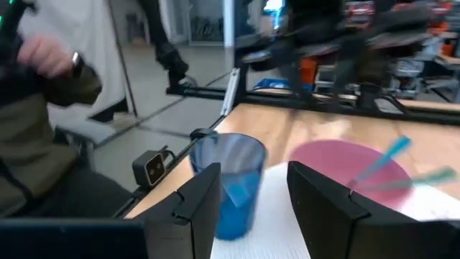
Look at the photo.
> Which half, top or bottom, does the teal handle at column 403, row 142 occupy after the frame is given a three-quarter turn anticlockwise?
bottom
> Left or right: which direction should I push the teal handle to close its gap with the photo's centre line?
left
